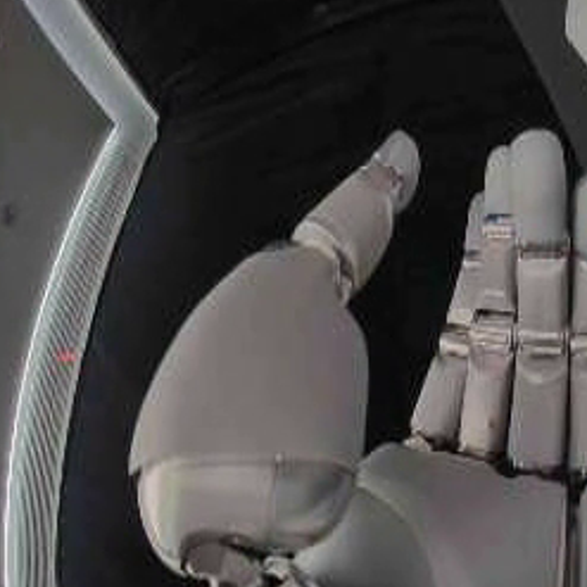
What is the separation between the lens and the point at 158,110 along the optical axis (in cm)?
173.5

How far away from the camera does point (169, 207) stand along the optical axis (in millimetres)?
1341

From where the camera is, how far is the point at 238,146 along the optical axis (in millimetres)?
1192

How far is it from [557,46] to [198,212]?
1160 millimetres

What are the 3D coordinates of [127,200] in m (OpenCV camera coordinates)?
(-0.881, -0.356, 1.589)

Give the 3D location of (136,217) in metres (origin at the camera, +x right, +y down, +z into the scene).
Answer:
(-0.774, -0.273, 1.506)

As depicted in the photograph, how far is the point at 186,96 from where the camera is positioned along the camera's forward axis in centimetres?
163.4

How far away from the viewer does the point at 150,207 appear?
144.5cm

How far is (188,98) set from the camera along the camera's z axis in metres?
1.626

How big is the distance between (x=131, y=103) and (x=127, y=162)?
0.266 metres

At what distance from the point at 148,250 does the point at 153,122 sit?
738 millimetres

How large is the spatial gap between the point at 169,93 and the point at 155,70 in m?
0.142

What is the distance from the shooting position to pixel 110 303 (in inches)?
55.89

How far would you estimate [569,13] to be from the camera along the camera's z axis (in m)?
0.231

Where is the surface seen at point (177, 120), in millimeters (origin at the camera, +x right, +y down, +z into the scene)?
(-659, -711, 1622)

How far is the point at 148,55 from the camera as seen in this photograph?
155.5 cm
